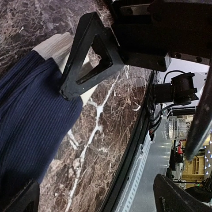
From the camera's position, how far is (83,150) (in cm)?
18.4

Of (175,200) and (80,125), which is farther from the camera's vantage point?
(80,125)

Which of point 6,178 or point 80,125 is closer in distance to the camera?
point 6,178

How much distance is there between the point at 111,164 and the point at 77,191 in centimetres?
8.5

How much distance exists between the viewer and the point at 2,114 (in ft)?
0.288

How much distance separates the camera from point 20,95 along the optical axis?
0.324 feet

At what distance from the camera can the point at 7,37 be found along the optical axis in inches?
4.13

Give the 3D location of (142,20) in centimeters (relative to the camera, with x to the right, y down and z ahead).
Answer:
(3.2, -7.1, 11.1)

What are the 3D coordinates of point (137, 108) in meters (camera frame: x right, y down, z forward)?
(0.076, 0.007, 0.362)

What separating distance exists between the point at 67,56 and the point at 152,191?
20.49 inches

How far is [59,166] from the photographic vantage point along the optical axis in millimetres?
148

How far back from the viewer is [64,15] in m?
0.170

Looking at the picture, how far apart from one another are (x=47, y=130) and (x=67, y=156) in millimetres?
57

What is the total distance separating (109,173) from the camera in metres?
0.232

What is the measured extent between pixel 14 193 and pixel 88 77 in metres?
0.117

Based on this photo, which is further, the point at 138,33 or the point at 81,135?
the point at 81,135

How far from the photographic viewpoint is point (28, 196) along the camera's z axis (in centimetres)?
7.1

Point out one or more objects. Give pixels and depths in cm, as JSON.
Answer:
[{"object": "navy underwear", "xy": [12, 132], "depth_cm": 9.3}]
